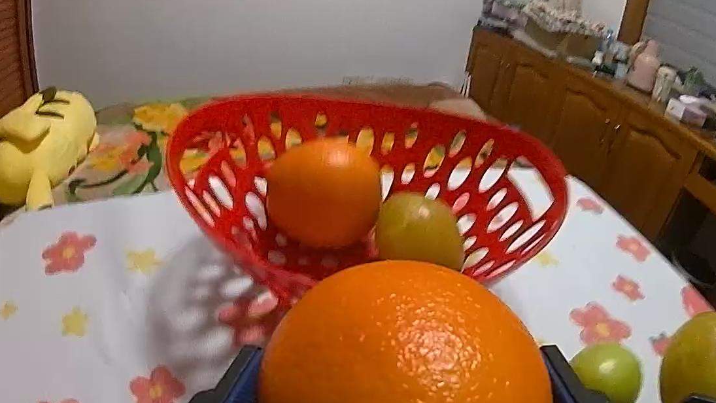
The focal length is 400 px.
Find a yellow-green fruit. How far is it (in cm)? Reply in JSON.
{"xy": [417, 230], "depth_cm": 25.9}
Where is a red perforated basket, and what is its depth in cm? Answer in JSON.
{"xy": [211, 201], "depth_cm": 24.4}
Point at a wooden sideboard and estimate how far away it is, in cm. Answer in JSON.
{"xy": [603, 142], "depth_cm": 147.1}
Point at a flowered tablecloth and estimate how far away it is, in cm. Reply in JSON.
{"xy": [80, 332], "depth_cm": 19.9}
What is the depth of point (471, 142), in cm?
32.2
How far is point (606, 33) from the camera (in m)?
1.61
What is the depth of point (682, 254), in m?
1.38
